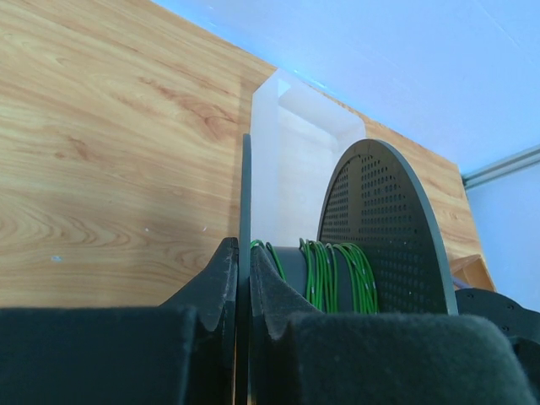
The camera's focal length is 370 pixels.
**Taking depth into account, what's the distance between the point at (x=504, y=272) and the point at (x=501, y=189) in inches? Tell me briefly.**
Roughly 7.7 inches.

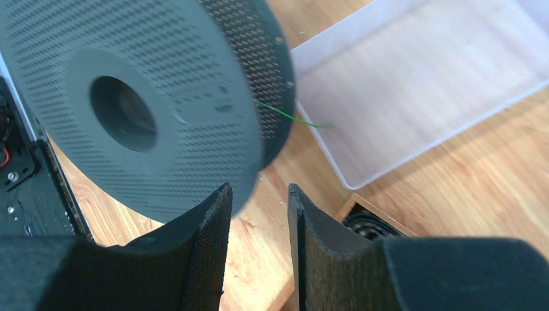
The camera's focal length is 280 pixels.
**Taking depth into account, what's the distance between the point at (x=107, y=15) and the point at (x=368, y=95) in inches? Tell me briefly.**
Roughly 11.6 inches.

